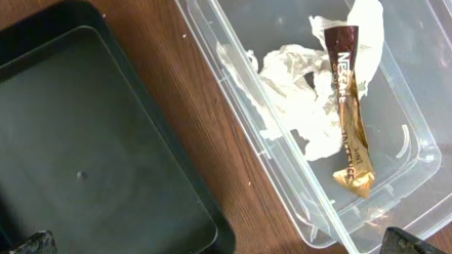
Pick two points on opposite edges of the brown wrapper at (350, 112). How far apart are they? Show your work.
True size ~ 16.8 cm
Opposite edges: (345, 27), (355, 193)
Apparent size = sqrt((355 - 345)**2 + (193 - 27)**2) = 166 px
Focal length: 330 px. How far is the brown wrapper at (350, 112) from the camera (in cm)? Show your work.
Depth = focal length * true size / apparent size = 330 * 16.8 / 166 = 33.4 cm
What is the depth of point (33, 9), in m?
0.315
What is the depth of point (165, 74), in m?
0.335
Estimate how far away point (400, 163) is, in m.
0.373
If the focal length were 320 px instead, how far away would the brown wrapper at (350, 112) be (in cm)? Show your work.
Depth = focal length * true size / apparent size = 320 * 16.8 / 166 = 32.4 cm
